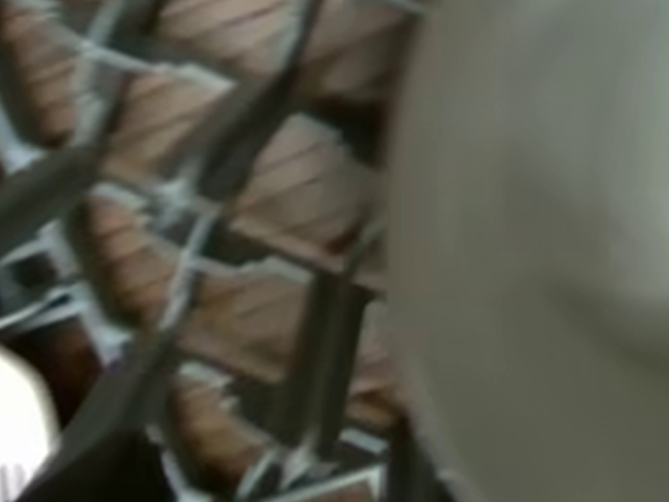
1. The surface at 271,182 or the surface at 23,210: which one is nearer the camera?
The surface at 23,210
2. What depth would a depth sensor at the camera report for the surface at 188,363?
9.9 inches
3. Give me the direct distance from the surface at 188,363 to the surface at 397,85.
3.7 inches
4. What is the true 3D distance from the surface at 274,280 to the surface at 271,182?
1.1 inches
